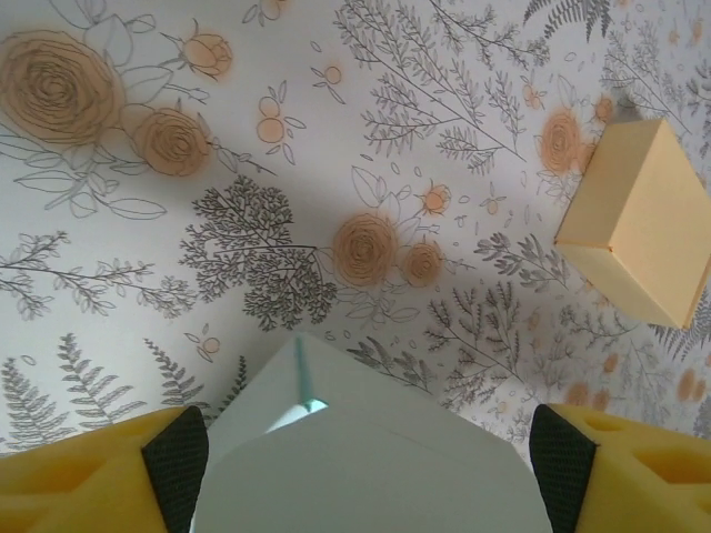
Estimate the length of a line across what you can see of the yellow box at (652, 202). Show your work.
True size ≈ 13.4 cm
Edge pixels: (614, 303), (677, 139)
Size in pixels = sqrt((677 - 614)^2 + (303 - 139)^2) = 176 px
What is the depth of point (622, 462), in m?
0.07
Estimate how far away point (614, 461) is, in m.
0.07
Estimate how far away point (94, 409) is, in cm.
17.8
